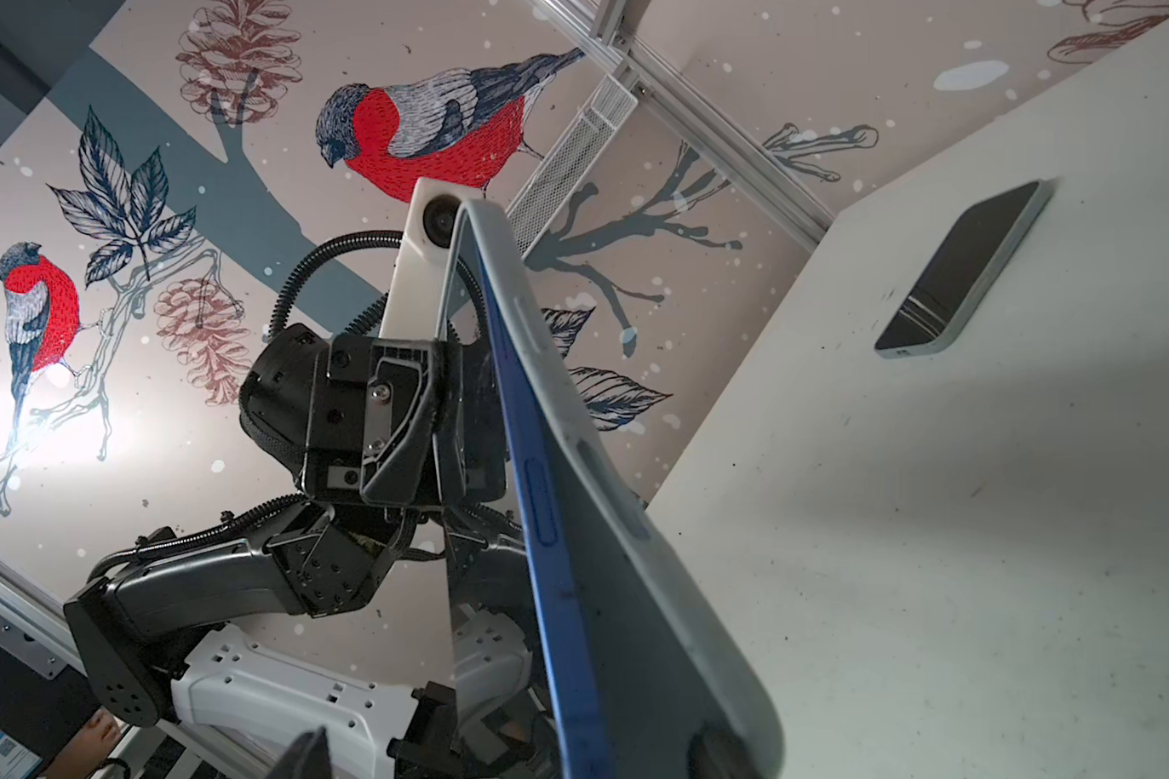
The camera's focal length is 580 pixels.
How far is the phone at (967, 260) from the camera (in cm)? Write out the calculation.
Actual size ≈ 15.5 cm
Opposite edges: (904, 356), (1017, 187)
Size in the image = √((1017 - 904)² + (356 - 187)²) = 203 px
Distance from the camera = focal length × actual size / size in the image = 580 × 15.5 / 203 = 44.3 cm
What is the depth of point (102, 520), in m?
0.736
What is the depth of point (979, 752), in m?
0.249
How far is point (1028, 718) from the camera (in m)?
0.241
